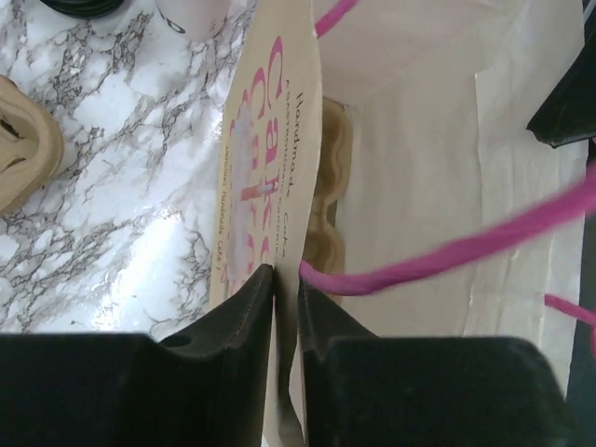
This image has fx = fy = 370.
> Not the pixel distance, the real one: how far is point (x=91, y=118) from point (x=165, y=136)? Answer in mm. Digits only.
67
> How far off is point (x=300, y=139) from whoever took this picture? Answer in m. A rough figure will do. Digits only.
0.13
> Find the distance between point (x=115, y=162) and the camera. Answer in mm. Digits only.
345
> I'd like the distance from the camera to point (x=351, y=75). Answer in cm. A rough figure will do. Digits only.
29
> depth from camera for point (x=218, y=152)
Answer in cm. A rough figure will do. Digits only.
37
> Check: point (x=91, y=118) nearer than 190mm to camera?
No.
